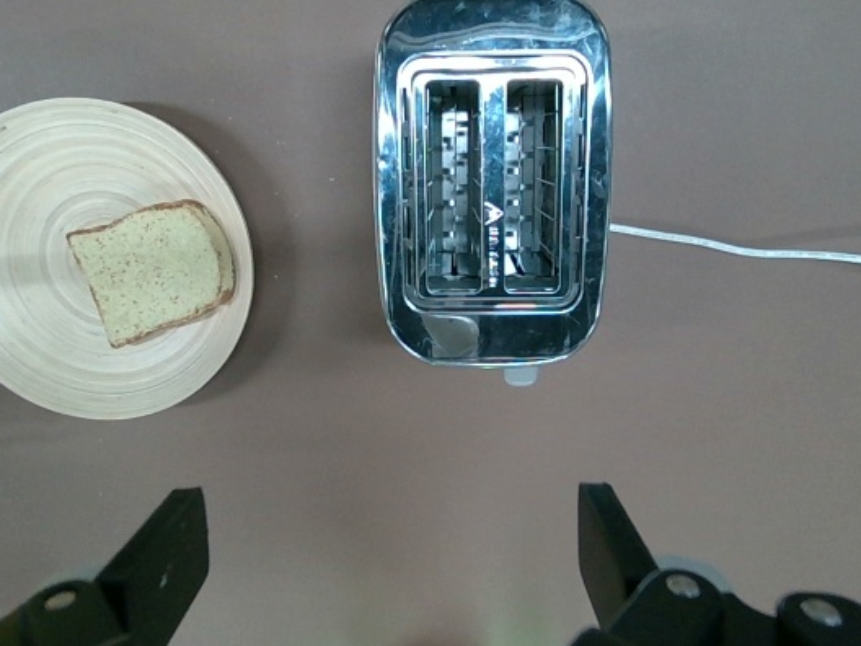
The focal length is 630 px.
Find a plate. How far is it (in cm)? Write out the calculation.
Location: (51, 167)
Opposite edges: (90, 100), (90, 416)
Apparent size = 416 − 100 = 316 px
Physical size ≈ 29.7 cm
Distance from the camera = focal length × physical size ÷ apparent size = 630 × 29.7 ÷ 316 = 59.2 cm
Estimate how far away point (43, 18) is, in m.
0.57
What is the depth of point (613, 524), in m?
0.13
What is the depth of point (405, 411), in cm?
63.1
